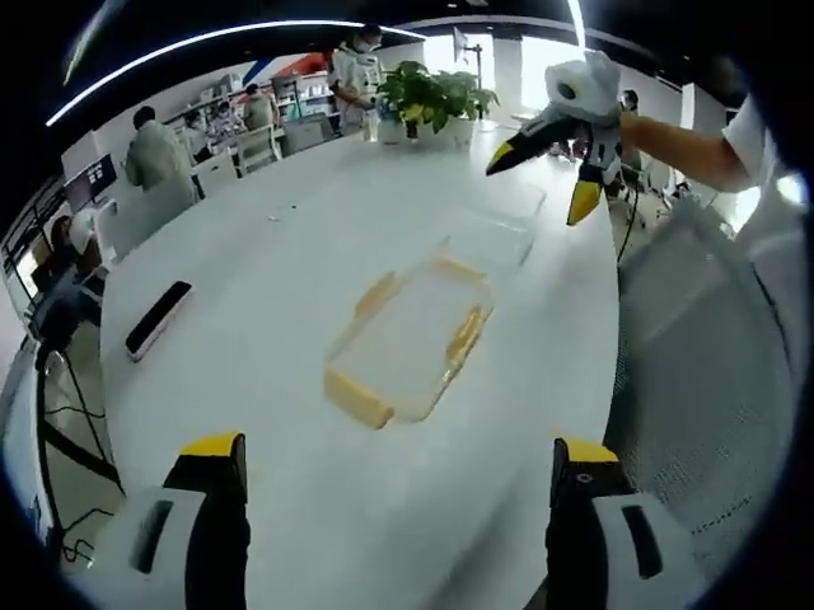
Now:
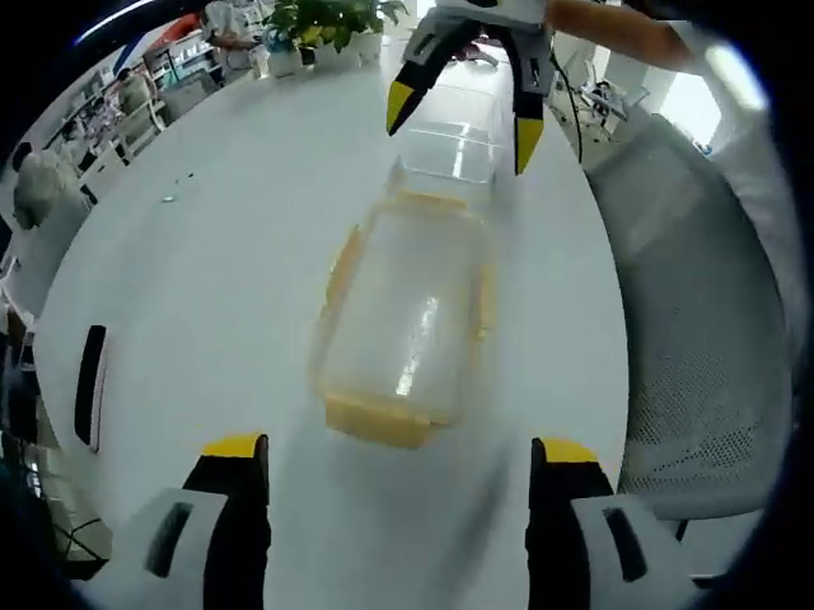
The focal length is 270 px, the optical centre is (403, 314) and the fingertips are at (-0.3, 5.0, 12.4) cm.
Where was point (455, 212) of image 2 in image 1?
[478, 280]
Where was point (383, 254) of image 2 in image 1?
[409, 298]
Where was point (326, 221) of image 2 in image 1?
[379, 267]
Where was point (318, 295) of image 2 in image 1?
[350, 312]
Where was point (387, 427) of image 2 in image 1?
[360, 404]
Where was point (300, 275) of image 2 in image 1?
[346, 297]
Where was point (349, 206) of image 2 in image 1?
[399, 260]
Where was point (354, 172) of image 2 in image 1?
[413, 237]
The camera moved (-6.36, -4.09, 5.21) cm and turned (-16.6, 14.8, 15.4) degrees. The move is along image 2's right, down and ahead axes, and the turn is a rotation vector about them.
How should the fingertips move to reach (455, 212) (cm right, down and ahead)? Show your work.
In image 1: (478, 280)
Lens distortion: small
Without the rotation = (478, 280) rotated by (16.6, -14.8, -15.4) degrees = (387, 187)
Disparity in x = 387 - 455 = -68 px
Pixels from centre = 387 - 403 = -16 px
Depth = (focal length × move right - pixels from centre × move ahead) / disparity = (270 × (-6.36) - (-16) × 5.21) / (-68) = (-1717.2 - (-83.36)) / (-68) = -1633.84 / (-68) = 24.0 cm
Right of the camera ≈ 5.0 cm
Down from the camera ≈ -9.7 cm
From the fingertips = (right, down, depth) - fingertips = (5.0, -9.7, 24.0) - (-0.3, 5.0, 12.4) = (5.3, -14.7, 11.6) cm
Between the fingers? no
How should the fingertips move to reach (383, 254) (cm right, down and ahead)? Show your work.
In image 1: (409, 298)
Lens distortion: small
Without the rotation = (409, 298) rotated by (16.6, -14.8, -15.4) degrees = (320, 223)
Disparity in x = 320 - 383 = -63 px
Pixels from centre = 320 - 403 = -83 px
Depth = (focal length × move right - pixels from centre × move ahead) / disparity = (270 × (-6.36) - (-83) × 5.21) / (-63) = (-1717.2 - (-432.43)) / (-63) = -1284.77 / (-63) = 20.4 cm
Right of the camera = (x - centre x) × depth / focal length = (383 - 403) × 20.4 / 270 = -1.5 cm
Down from the camera = (y - centre y) × depth / focal length = (254 - 314) × 20.4 / 270 = -4.5 cm
From the fingertips = (right, down, depth) - fingertips = (-1.5, -4.5, 20.4) - (-0.3, 5.0, 12.4) = (-1.2, -9.5, 8.0) cm
Between the fingers? no
